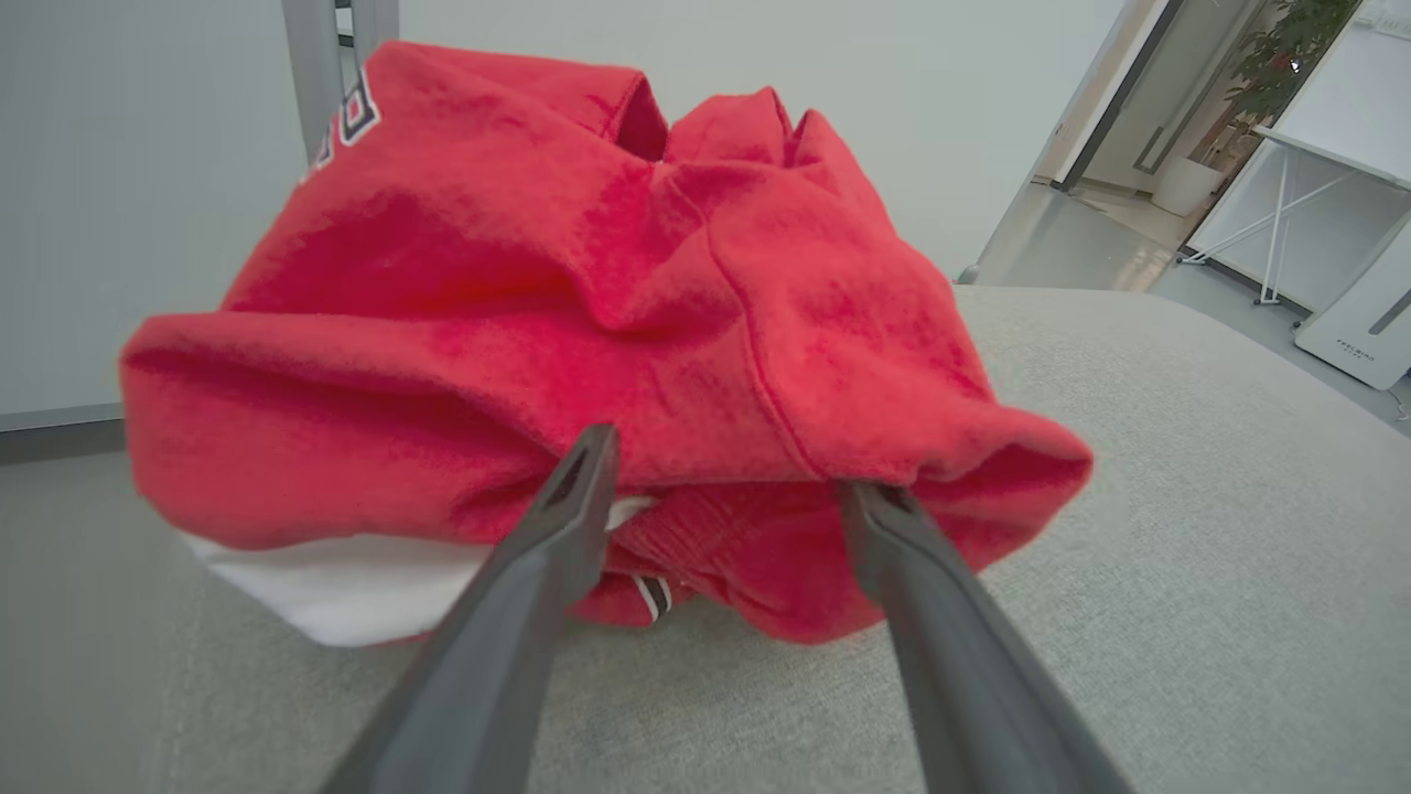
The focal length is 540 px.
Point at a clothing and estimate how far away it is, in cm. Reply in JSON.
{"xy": [618, 275], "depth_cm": 11.8}
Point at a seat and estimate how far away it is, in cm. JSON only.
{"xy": [1159, 464], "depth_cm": 32.3}
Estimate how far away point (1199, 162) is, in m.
3.53
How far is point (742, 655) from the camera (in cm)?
17.6
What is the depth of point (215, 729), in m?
0.15
